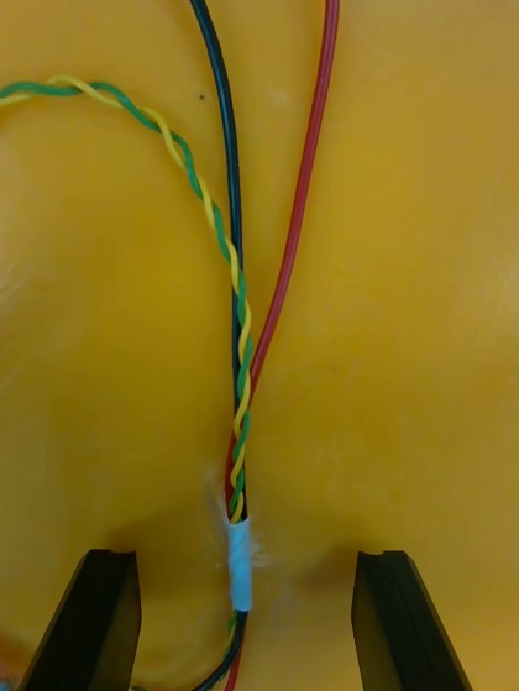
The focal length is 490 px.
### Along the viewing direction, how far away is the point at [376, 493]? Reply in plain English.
Roughly 103 millimetres from the viewpoint.

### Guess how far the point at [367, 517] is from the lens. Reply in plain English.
105 millimetres, roughly.

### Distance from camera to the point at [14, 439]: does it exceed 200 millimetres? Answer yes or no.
No.

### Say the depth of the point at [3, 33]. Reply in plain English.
Its depth is about 66 millimetres.

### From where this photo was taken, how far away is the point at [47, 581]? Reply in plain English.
I'd say 105 millimetres.

